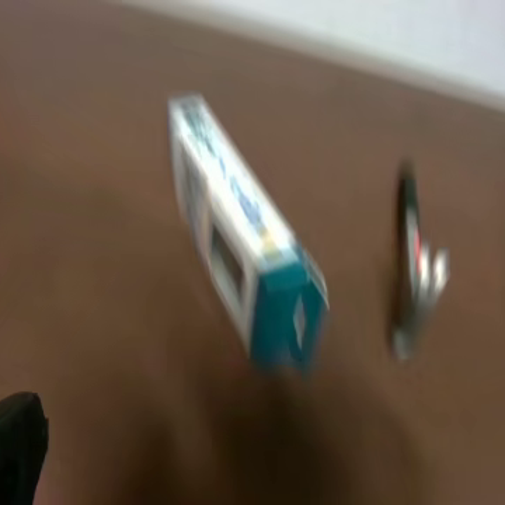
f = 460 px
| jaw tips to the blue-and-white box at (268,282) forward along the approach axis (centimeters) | 10.0 |
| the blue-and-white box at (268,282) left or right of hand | left |
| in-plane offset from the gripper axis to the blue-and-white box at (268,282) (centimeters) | 1.5 left, 2.6 down |
